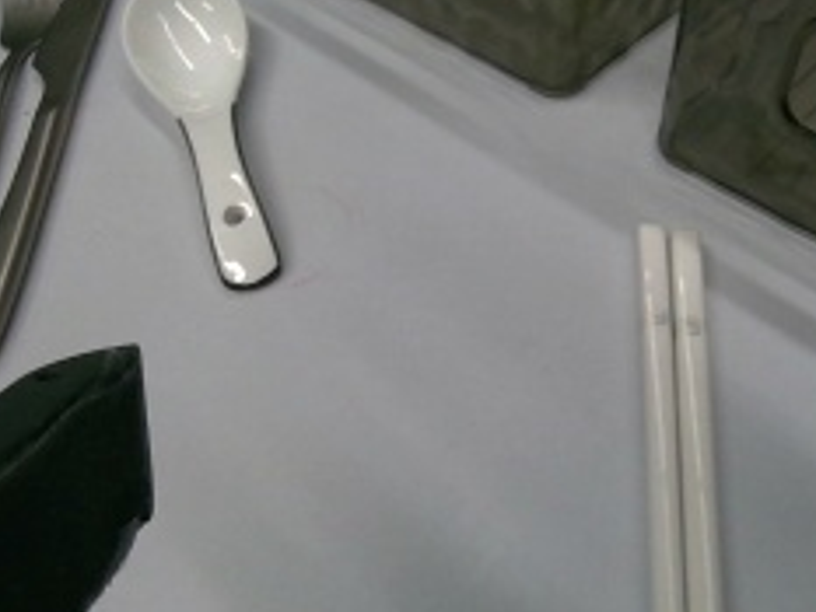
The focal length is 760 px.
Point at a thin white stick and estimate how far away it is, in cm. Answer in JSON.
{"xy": [667, 575], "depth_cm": 15.6}
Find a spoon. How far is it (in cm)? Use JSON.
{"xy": [183, 12], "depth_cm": 26.8}
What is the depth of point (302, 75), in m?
0.27
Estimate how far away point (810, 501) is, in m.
0.16
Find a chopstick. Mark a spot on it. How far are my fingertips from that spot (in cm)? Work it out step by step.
Where the fingertips would meet: at (493, 359), depth ~ 11.2 cm
Chopstick: at (674, 323), depth ~ 19.1 cm
Forward = object depth - fingertip depth = 19.1 - 11.2 = 7.9 cm
Right of the fingertips ~ 5.2 cm
Down from the fingertips ~ -0.4 cm
Total distance = sqrt(forward**2 + right**2 + down**2) = sqrt(7.9**2 + 5.2**2 + (-0.4)**2) = 9.5 cm
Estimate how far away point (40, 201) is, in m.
0.24
